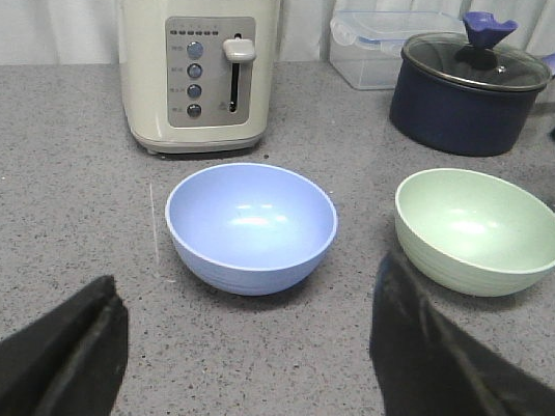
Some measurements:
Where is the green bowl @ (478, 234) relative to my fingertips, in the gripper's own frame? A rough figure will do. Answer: Right: 0.20 m, down: 0.12 m, forward: 0.33 m.
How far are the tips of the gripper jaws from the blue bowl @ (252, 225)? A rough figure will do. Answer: 0.34 m.
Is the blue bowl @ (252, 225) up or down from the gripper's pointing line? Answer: Down.
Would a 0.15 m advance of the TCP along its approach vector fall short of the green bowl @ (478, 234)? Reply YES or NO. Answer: YES.
